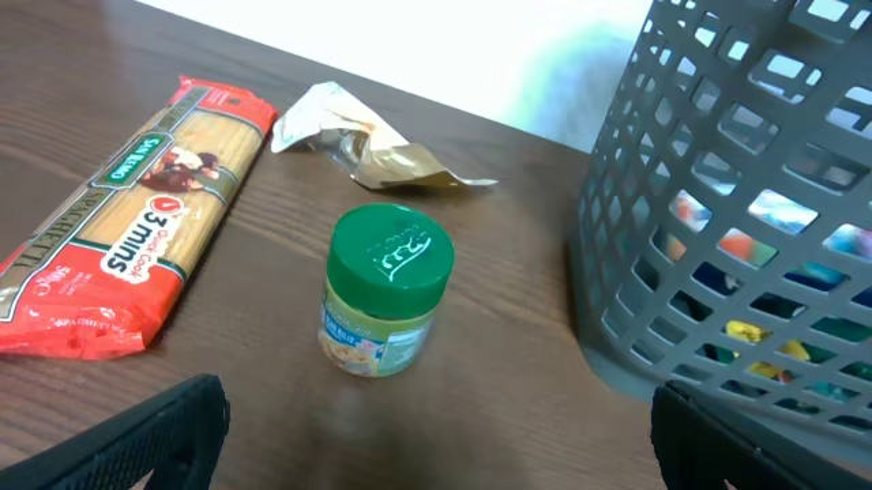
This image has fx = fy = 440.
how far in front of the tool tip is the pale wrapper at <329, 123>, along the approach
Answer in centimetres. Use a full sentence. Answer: Along the tool axis, the pale wrapper at <329, 123> sits beyond the tool tip by 34.3 centimetres.
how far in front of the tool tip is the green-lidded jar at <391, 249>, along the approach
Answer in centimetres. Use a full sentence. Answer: Along the tool axis, the green-lidded jar at <391, 249> sits beyond the tool tip by 13.3 centimetres.
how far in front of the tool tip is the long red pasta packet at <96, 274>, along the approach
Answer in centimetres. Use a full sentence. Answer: Along the tool axis, the long red pasta packet at <96, 274> sits beyond the tool tip by 13.1 centimetres.
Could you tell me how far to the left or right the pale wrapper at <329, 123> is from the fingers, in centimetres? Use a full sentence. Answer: To be in line with the pale wrapper at <329, 123>, the fingertips should slide 10.1 centimetres to the left.
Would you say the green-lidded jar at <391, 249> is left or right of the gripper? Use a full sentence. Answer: Horizontally, the green-lidded jar at <391, 249> is offset from the gripper to the left.
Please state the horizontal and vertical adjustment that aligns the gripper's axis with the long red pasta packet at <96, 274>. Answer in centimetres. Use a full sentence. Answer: The sideways and vertical offset from the gripper's axis to the long red pasta packet at <96, 274> is 18.2 centimetres to the left and 4.4 centimetres down.
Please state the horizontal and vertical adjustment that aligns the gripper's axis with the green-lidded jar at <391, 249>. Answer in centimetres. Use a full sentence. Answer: To center the green-lidded jar at <391, 249> on the tool axis, the gripper moves 2.4 centimetres to the left and 3.0 centimetres down.
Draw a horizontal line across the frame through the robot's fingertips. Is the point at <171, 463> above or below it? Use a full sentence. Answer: The point at <171, 463> appears below the robot's fingertips in the frame.
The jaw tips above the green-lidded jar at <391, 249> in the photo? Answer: No.
